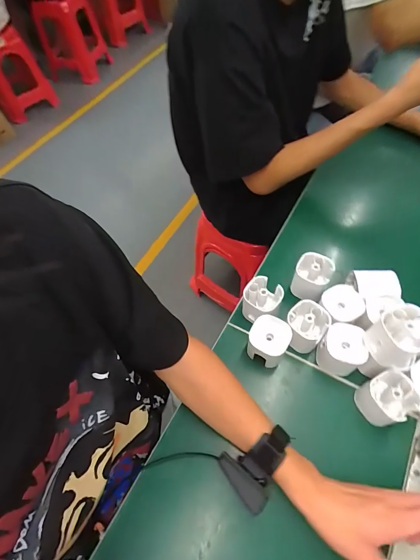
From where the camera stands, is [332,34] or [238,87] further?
[332,34]

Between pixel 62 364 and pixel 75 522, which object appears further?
pixel 75 522

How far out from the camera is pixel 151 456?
1.361ft

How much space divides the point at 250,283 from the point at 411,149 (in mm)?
511

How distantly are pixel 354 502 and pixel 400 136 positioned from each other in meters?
0.721

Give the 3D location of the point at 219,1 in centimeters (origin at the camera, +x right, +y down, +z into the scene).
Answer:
(1.6, -44.7, 48.9)

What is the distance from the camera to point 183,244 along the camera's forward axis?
149.4 centimetres

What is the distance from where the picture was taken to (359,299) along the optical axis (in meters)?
0.452

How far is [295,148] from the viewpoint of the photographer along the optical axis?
0.584m

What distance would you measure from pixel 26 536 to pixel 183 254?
130.3 centimetres

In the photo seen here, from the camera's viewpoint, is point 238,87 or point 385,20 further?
point 385,20

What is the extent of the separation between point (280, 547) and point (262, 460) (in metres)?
0.112

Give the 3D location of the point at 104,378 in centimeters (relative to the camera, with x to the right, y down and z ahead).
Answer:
(-10.2, 9.4, 29.3)

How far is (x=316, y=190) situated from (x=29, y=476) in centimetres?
63.8

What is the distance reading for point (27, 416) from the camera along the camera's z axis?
0.238m

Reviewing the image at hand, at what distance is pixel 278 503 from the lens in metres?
0.387

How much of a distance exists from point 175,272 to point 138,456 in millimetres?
1148

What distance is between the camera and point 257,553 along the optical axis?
1.199ft

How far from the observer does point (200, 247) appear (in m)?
1.107

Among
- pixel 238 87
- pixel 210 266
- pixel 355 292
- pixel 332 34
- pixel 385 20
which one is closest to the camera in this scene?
pixel 355 292

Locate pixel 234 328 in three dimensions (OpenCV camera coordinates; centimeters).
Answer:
(4.1, 8.1, 51.0)

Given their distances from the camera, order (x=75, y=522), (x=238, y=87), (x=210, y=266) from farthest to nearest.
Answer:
1. (x=210, y=266)
2. (x=238, y=87)
3. (x=75, y=522)

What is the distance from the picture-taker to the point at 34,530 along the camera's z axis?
25.9cm
